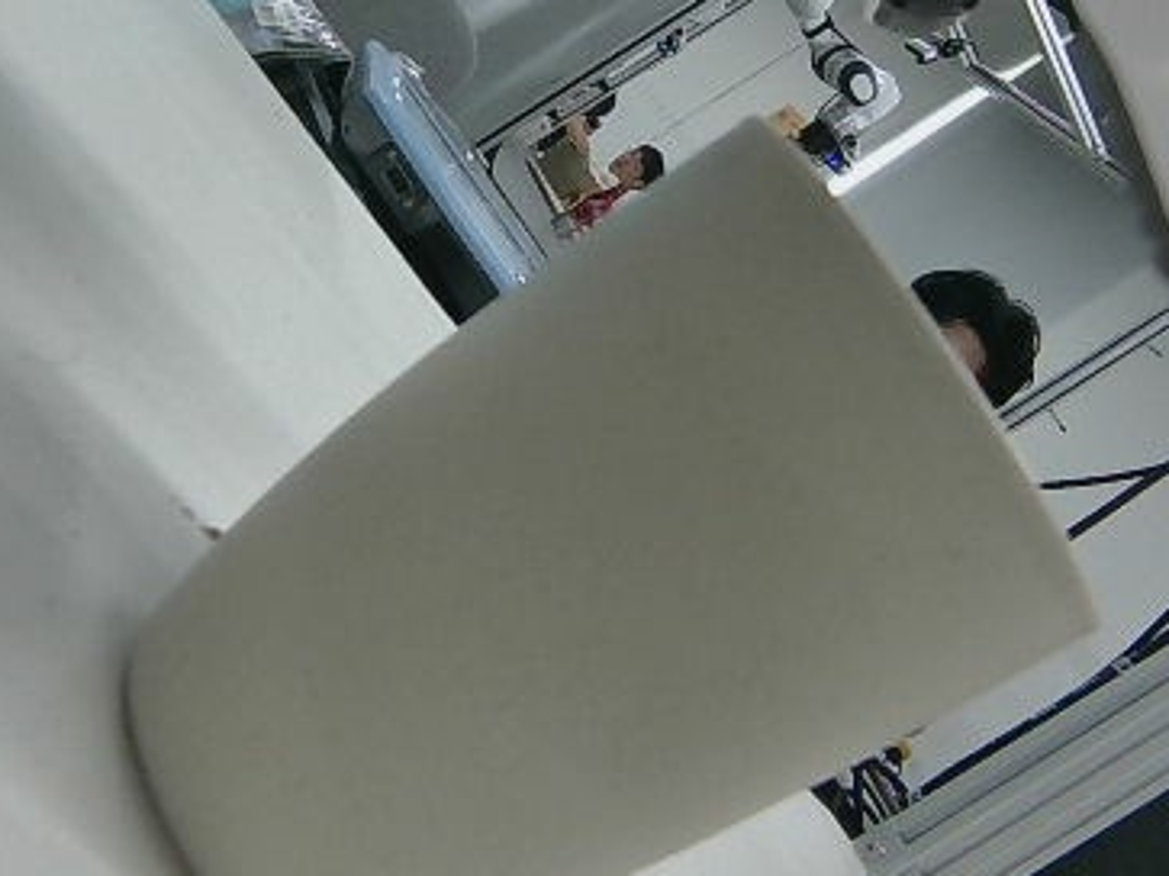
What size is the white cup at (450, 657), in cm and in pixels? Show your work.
Physical span ≈ 10.7 cm
Edges: (170, 826), (948, 358)
Apparent span = sqrt((948 - 170)^2 + (826 - 358)^2) = 908 px
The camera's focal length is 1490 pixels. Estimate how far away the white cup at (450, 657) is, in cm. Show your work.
Depth = focal length * physical span / apparent span = 1490 * 10.7 / 908 = 17.6 cm
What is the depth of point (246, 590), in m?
0.18
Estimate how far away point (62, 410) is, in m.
0.22
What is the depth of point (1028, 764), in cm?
76.2
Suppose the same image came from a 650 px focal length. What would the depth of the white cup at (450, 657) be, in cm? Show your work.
Depth = focal length * physical span / apparent span = 650 * 10.7 / 908 = 7.7 cm
